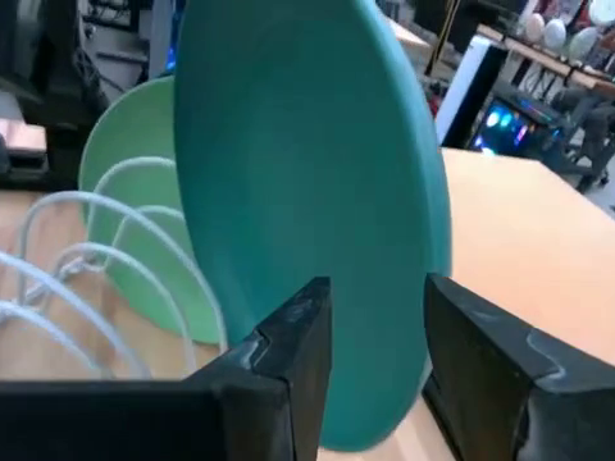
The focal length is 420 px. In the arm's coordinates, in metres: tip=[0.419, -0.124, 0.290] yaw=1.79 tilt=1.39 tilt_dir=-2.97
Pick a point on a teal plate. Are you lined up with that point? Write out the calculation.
Teal plate: at (276, 151)
Where the gripper would land if it went straight down: below the image
Offset right in the image ≈ -0.037 m
Offset up in the image ≈ 0.123 m
Image right, in the arm's axes = (cos(yaw), sin(yaw)) = (cos(1.79), sin(1.79)) = (-0.217, 0.976)
Image up, in the arm's axes = (-sin(yaw), cos(yaw)) = (-0.976, -0.217)
Move = offset right × image right + offset up × image up = -0.037 × (-0.217, 0.976) + 0.123 × (-0.976, -0.217) = (-0.112, -0.063) m
Goal = tip + move = (0.419, -0.124) + (-0.112, -0.063) = (0.307, -0.187) m
Length of the move = √((-0.112)² + (-0.063)²) = 0.129 m
Lined up (within 0.02 m)? 0.129 ≥ 0.02, so no
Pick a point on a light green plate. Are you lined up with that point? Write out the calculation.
Light green plate: at (131, 135)
Where the gripper would land if it went straight down: below the image
Offset right in the image ≈ -0.175 m
Offset up in the image ≈ 0.290 m
Image right, in the arm's axes = (cos(yaw), sin(yaw)) = (cos(1.79), sin(1.79)) = (-0.217, 0.976)
Image up, in the arm's axes = (-sin(yaw), cos(yaw)) = (-0.976, -0.217)
Move = offset right × image right + offset up × image up = -0.175 × (-0.217, 0.976) + 0.290 × (-0.976, -0.217) = (-0.245, -0.234) m
Goal = tip + move = (0.419, -0.124) + (-0.245, -0.234) = (0.174, -0.358) m
Length of the move = √((-0.245)² + (-0.234)²) = 0.339 m
Lined up (within 0.02 m)? 0.339 ≥ 0.02, so no
